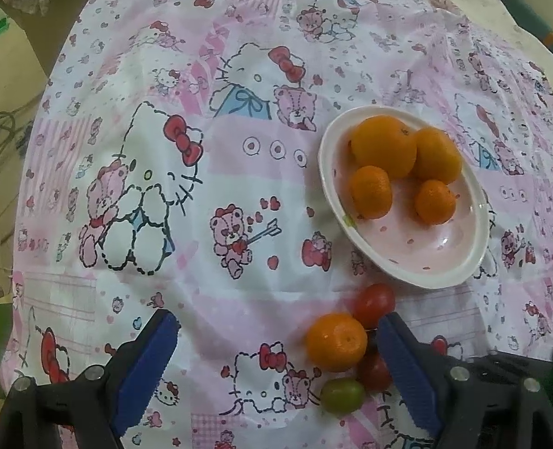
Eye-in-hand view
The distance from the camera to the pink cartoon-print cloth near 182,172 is 21cm.
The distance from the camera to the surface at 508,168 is 30cm.
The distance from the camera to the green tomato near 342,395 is 17cm.
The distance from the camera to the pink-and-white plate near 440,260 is 24cm.
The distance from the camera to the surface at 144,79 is 22cm.
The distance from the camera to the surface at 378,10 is 36cm.
